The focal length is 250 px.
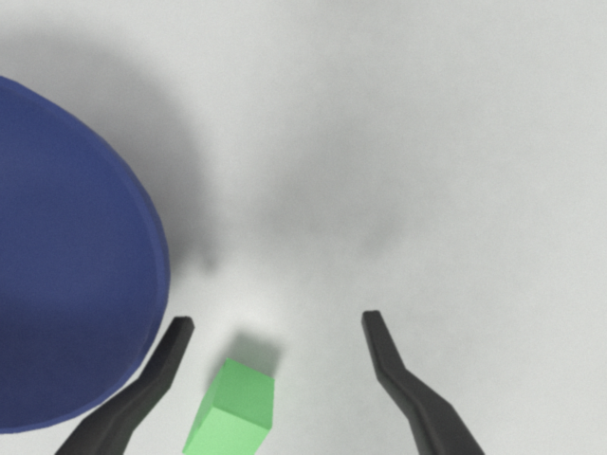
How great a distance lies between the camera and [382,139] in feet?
0.43

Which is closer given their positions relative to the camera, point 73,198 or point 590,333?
point 73,198

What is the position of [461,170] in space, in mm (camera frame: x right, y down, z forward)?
(89, -32, 138)

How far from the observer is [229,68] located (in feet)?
0.40

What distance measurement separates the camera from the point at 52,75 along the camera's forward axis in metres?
0.12

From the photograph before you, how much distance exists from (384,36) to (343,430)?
0.24m

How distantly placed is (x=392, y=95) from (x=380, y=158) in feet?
0.11

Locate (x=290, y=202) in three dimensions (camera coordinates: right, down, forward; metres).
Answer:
(-0.007, -0.014, 0.135)

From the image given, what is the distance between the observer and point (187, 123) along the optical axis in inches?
4.88

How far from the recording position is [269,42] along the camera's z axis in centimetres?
12.0

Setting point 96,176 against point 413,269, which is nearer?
point 96,176

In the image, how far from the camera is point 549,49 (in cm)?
13.0

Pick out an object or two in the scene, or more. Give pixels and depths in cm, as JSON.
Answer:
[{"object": "block", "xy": [232, 413], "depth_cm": 11.9}, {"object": "bowl", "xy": [70, 265], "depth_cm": 12.9}]

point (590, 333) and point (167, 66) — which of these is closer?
point (167, 66)

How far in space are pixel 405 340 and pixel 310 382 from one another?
66 mm

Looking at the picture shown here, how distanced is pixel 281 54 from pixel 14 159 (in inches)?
5.33

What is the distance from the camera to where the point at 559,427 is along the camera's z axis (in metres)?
0.18

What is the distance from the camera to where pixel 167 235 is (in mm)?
133
